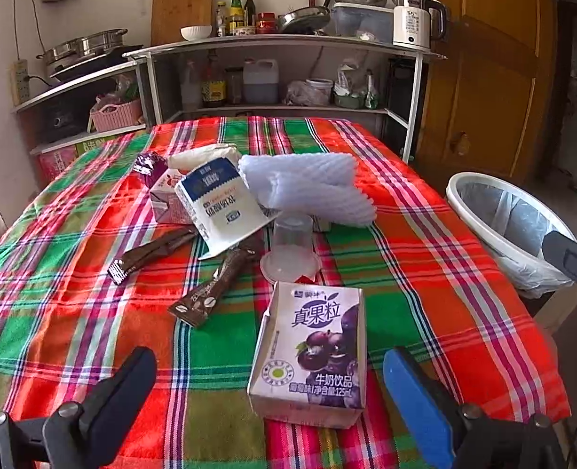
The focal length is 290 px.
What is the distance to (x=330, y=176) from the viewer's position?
0.249 meters

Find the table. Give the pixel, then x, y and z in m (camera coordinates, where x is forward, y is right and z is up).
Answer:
[457, 257], at (0.238, 0.159, -0.017)

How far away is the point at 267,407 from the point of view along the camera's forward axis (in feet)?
0.372

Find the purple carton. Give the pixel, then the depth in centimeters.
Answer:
(311, 357), 12.2 centimeters

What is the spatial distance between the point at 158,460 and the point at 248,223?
159mm

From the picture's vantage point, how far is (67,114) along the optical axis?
96.1cm

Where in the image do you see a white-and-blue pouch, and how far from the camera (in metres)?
(217, 207), 0.194 metres

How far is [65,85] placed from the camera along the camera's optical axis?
77.4 centimetres

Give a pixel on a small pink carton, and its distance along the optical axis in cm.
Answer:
(165,197), 24.9 cm

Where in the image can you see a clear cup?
(292, 249)

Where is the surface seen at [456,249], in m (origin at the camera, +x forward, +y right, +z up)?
(0.246, 0.163, -0.010)

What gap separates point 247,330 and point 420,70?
1136mm

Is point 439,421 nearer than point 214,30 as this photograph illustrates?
Yes

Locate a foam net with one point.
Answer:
(306, 188)

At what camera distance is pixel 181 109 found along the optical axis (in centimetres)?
121.6

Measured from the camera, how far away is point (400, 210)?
0.980ft

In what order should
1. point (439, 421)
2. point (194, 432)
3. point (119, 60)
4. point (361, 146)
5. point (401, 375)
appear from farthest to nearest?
1. point (119, 60)
2. point (361, 146)
3. point (194, 432)
4. point (401, 375)
5. point (439, 421)

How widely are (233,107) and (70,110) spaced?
0.780 meters

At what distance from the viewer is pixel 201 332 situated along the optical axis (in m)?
0.169

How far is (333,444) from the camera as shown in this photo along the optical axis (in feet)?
0.376

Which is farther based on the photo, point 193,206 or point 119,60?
point 119,60

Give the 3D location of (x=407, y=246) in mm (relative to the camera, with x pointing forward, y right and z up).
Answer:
(246, 108, -9)

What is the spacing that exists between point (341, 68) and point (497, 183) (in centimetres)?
91.5
